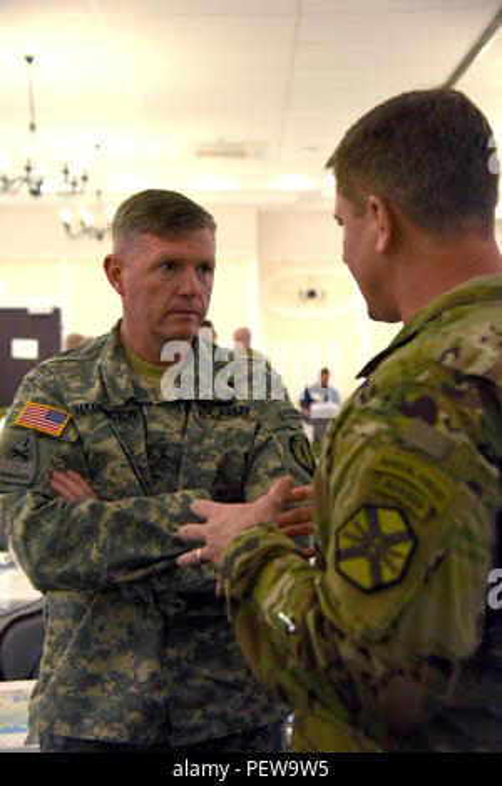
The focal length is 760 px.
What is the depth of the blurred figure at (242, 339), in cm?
811.7
